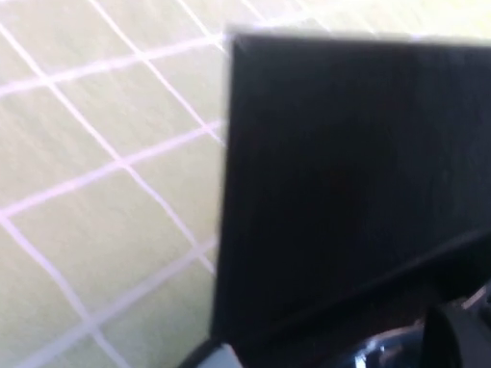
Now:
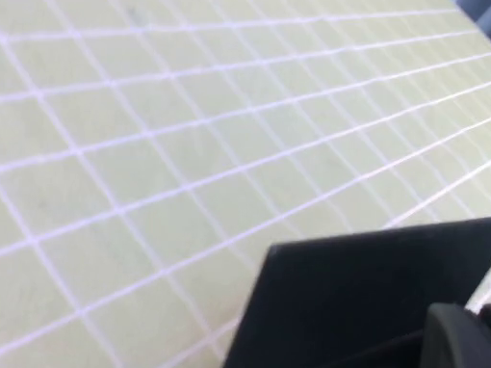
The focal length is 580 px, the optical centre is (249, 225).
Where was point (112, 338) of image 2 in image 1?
[52, 252]
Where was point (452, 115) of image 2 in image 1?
[444, 0]
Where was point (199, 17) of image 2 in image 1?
out of view
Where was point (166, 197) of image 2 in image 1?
[115, 68]
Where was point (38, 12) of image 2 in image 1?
out of view
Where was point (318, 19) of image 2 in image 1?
out of view
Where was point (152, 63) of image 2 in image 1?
out of view
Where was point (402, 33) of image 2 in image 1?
out of view
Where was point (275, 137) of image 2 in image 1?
[251, 5]
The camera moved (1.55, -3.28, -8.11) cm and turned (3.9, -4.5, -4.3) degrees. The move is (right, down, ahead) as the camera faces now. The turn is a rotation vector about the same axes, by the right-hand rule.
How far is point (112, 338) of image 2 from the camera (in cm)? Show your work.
Same point in image 1: (52, 252)
Lens distortion: small
Without the rotation = (52, 252) rotated by (-3.9, 4.5, 4.3) degrees = (98, 278)
Parallax in y = 278 − 338 = -60 px
Pixels from centre = 278 − 225 = 53 px
Depth = (focal length × move down − pixels from centre × move ahead) / parallax = (580 × (-3.28) − 53 × (-8.11)) / (-60) = (-1902.4 − (-429.83)) / (-60) = -1472.57 / (-60) = 24.5 cm
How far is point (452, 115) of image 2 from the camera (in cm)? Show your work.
Same point in image 1: (444, 0)
Lens distortion: small
Without the rotation = (444, 0) rotated by (-3.9, 4.5, 4.3) degrees = (506, 55)
Parallax in y = 55 − 115 = -60 px
Pixels from centre = 55 − 225 = -170 px
Depth = (focal length × move down − pixels from centre × move ahead) / parallax = (580 × (-3.28) − (-170) × (-8.11)) / (-60) = (-1902.4 − 1378.7) / (-60) = -3281.1 / (-60) = 54.7 cm
